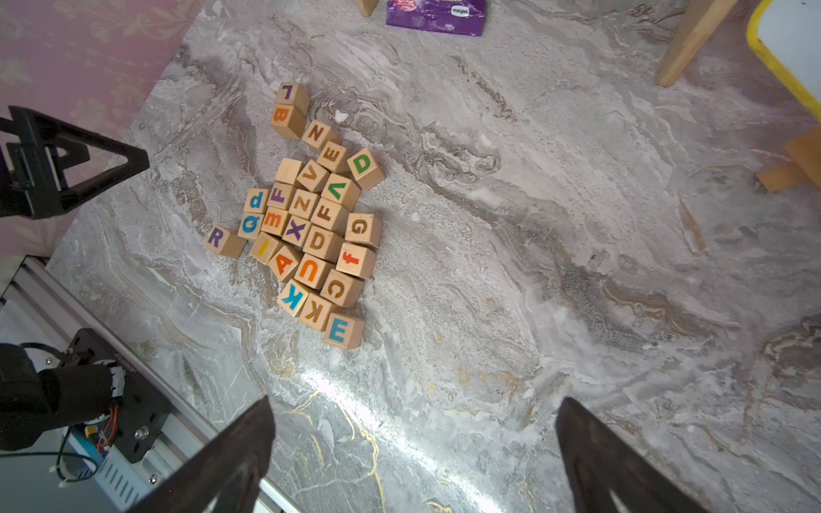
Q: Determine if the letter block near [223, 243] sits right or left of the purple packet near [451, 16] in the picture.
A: Left
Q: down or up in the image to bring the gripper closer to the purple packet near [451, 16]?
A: Up
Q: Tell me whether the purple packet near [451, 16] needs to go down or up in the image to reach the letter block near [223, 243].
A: Down
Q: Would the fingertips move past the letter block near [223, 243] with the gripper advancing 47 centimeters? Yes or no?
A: Yes
